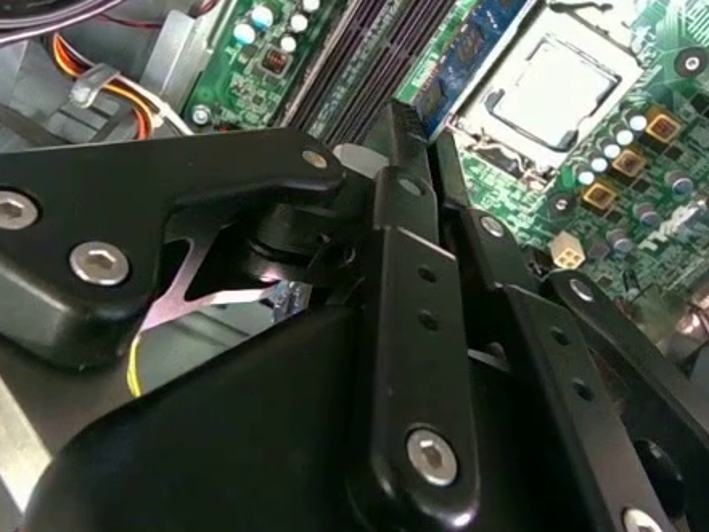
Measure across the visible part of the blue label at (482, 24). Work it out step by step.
Real span ≈ 1.5 cm
Edges: (468, 15), (501, 37)
Span in pixels = √((501 - 468)² + (37 - 15)²) = 40 px
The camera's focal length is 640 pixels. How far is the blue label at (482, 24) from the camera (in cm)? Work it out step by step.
Distance = focal length × real span / span in pixels = 640 × 1.5 / 40 = 24.0 cm
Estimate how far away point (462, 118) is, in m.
0.249
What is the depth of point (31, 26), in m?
0.180
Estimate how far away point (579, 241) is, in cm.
28.1
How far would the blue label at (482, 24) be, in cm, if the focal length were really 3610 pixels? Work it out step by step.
Distance = focal length × real span / span in pixels = 3610 × 1.5 / 40 = 135.4 cm
